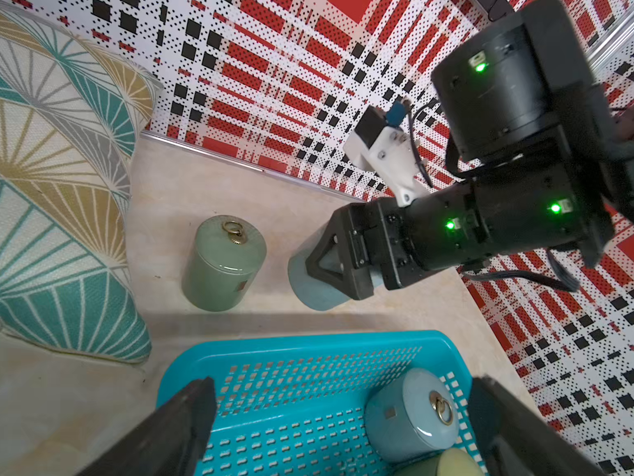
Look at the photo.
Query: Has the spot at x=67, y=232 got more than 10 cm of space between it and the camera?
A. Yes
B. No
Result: A
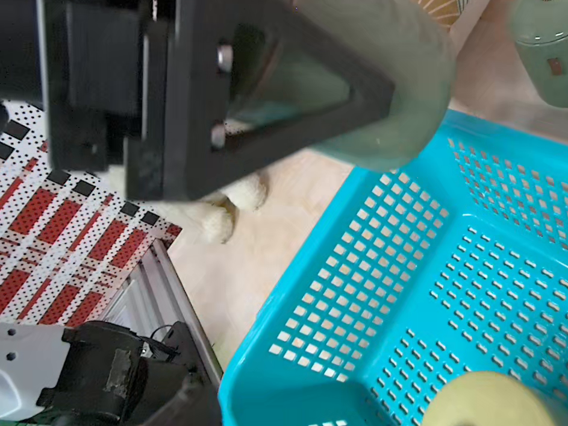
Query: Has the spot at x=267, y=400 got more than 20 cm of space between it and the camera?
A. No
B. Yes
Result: B
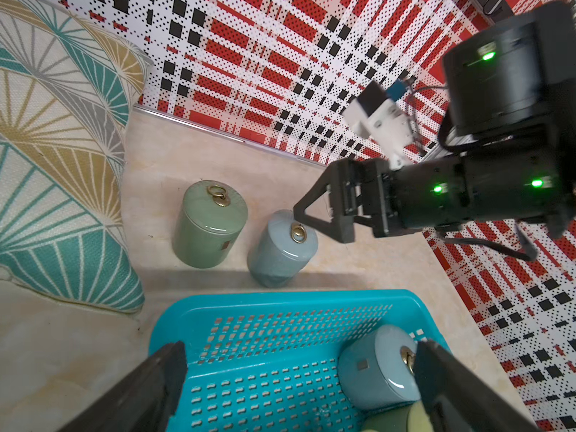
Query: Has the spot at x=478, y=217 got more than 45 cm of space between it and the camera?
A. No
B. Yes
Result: A
